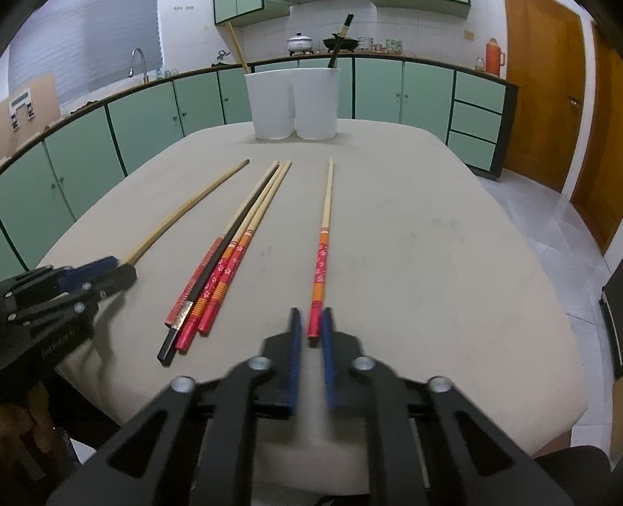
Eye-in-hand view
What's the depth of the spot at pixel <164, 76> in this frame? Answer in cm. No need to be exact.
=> 146 cm.
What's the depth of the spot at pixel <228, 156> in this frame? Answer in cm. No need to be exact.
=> 34 cm.
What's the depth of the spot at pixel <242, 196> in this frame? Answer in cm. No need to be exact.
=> 24 cm.
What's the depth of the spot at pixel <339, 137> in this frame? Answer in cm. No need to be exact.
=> 39 cm.
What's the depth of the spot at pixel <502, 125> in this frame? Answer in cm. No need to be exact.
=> 115 cm.
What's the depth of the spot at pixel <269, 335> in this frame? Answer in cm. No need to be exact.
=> 13 cm.
